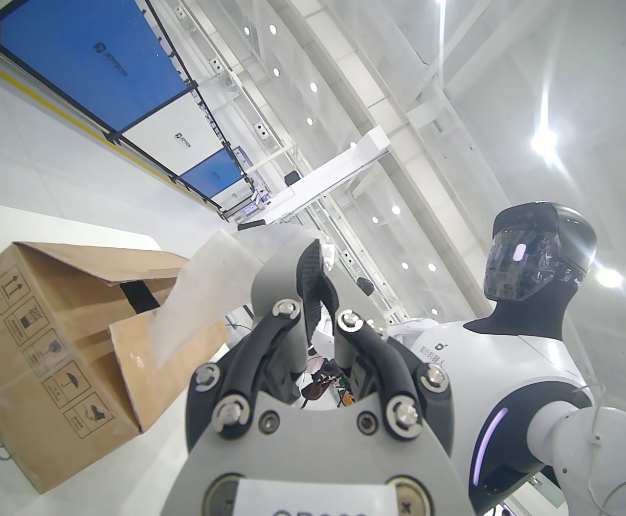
Operator: I need to know: is the spot at 122,452 nearer the camera than the spot at 357,244 is? (yes/no)
Robot: yes
Operator: Which is at a greater distance from the camera, the spot at 201,11 or the spot at 456,13?
Robot: the spot at 201,11
Operator: distance from the spot at 456,13 to the spot at 201,11 in centimetres?
Robot: about 567cm
Operator: Tell me how far into the scene the spot at 375,277 sits, measured from the camera. (Unit: centimetres)
Robot: about 670cm
Operator: Which is farther from the spot the photo was taken from, the spot at 415,300 or the spot at 155,232?
Robot: the spot at 415,300
Operator: What distance separates the spot at 122,452 from the spot at 415,300 in centimetres?
Robot: about 696cm
